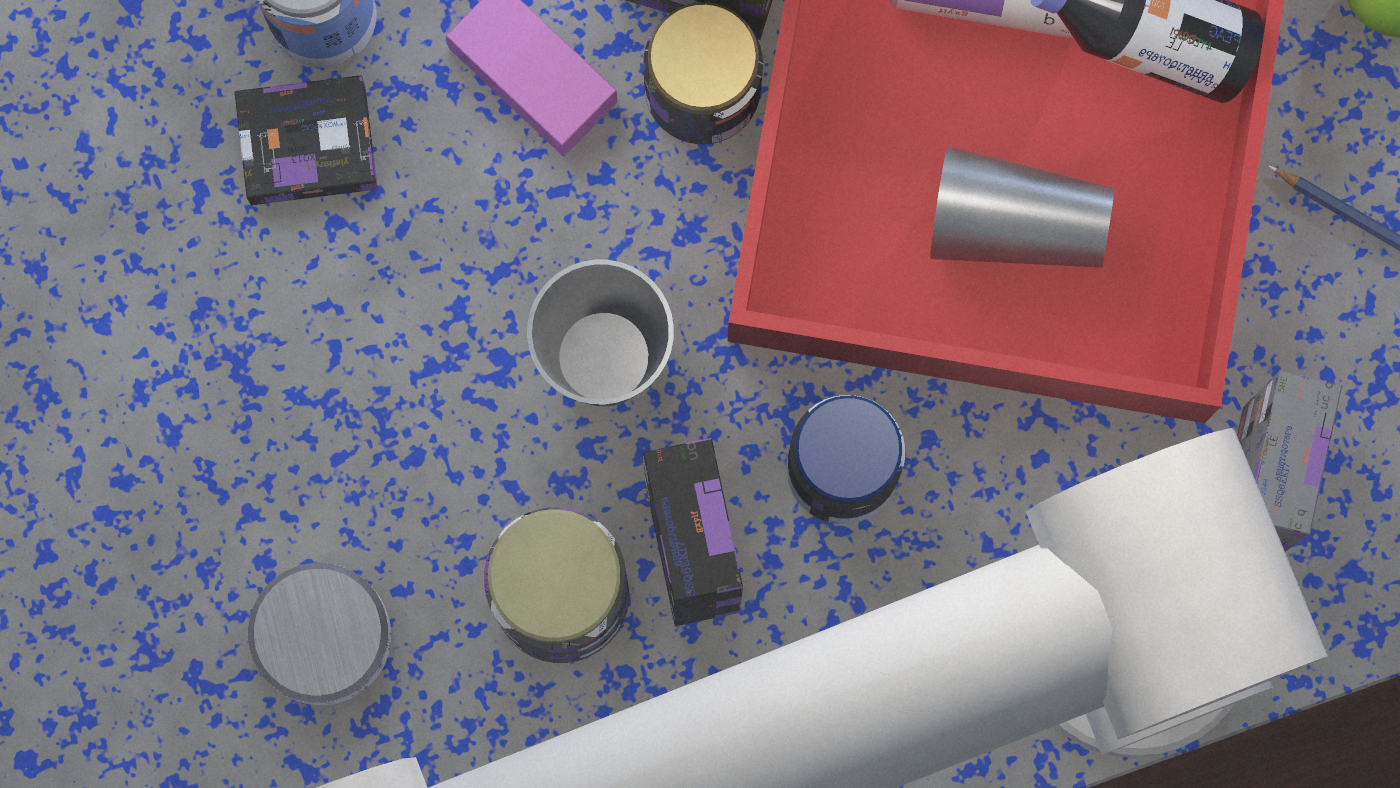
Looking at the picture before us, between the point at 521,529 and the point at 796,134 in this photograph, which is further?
the point at 796,134

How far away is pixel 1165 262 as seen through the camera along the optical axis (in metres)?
2.500

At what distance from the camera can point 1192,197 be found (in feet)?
8.221

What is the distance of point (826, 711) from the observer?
1909 millimetres

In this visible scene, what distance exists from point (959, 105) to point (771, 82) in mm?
139

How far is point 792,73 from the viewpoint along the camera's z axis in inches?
99.05

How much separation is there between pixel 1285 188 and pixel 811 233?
29.8 centimetres

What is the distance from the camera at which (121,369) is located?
2.491 meters

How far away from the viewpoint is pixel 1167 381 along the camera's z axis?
8.168 feet

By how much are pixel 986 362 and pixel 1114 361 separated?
11.2cm

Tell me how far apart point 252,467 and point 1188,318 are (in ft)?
1.925

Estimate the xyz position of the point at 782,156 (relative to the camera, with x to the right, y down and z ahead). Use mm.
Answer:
(51, -148, 2508)

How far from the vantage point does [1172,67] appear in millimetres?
2428

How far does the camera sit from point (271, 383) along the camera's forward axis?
2.491 meters

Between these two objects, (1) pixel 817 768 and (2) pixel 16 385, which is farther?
(2) pixel 16 385

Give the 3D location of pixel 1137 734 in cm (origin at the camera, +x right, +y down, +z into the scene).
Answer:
(25.2, 19.6, 232.0)

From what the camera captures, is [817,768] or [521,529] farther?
[521,529]
